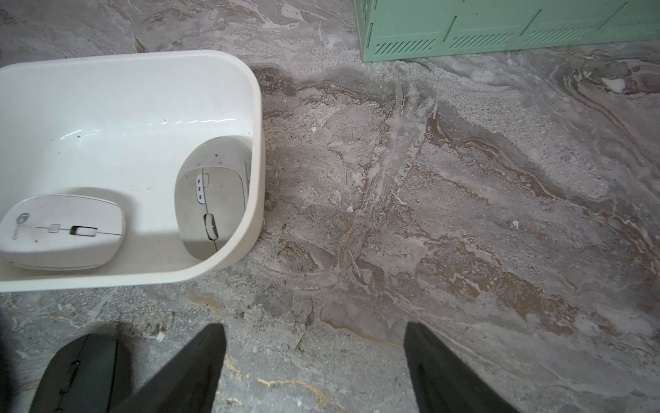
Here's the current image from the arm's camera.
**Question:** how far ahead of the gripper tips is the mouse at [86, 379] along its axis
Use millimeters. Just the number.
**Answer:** 28

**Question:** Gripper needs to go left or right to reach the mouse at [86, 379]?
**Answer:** left

